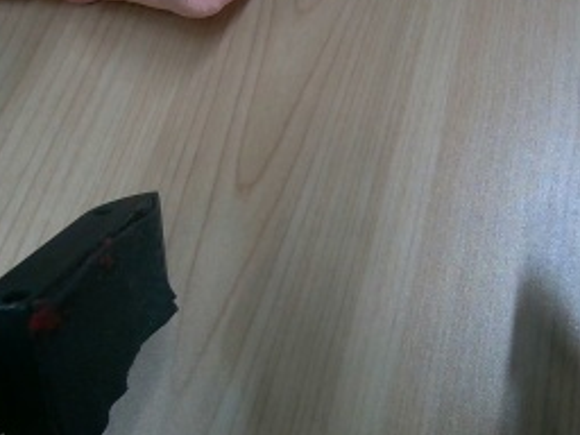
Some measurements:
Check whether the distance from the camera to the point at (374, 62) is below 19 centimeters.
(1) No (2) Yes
2
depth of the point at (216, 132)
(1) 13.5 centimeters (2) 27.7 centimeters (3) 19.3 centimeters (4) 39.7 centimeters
1
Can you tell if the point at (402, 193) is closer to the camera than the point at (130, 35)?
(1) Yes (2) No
1
